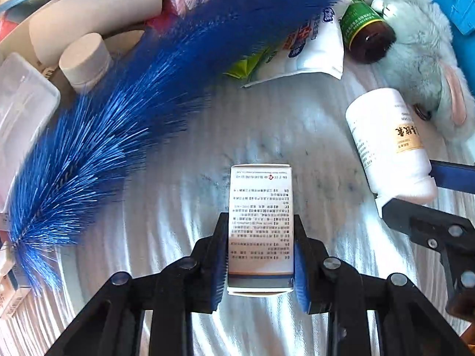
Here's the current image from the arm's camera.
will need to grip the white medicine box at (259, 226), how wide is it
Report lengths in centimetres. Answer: 2.9 centimetres
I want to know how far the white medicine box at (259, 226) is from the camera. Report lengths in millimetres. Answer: 97 millimetres
